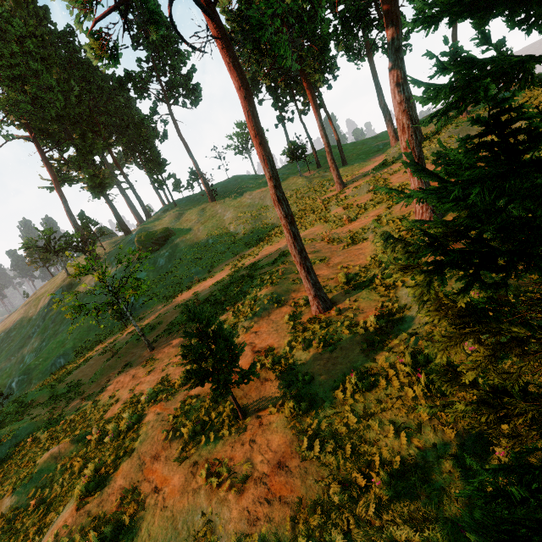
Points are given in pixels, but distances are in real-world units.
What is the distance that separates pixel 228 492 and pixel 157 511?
6.73ft

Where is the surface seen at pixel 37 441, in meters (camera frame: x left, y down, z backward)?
(12.95, 9.47, -15.05)

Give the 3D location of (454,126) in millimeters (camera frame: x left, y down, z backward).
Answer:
(-16724, -13170, -24719)

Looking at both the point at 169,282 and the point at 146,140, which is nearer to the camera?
the point at 169,282

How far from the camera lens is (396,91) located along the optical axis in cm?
1088

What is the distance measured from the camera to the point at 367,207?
21.2m

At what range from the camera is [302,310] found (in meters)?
11.9

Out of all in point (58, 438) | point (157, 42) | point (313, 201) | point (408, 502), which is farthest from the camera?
point (157, 42)

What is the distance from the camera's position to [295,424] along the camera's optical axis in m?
6.57

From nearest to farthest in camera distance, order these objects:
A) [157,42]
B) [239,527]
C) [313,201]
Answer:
1. [239,527]
2. [313,201]
3. [157,42]

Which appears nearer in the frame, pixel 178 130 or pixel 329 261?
pixel 329 261

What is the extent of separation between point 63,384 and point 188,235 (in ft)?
78.5

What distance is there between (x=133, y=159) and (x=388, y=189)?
73.8 m

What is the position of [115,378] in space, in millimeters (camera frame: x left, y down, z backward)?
(9937, 6904, -17328)

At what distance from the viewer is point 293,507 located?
5098 mm

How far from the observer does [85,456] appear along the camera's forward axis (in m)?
10.6

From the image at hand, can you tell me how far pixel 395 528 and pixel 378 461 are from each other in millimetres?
1024

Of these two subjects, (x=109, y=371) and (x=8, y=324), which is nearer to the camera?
(x=109, y=371)

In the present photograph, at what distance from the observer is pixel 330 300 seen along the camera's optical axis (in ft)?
36.5

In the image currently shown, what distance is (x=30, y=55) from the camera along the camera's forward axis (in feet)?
145

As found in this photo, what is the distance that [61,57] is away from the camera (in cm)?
5028

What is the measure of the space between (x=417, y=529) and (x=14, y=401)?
93.9ft

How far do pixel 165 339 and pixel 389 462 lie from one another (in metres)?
17.3
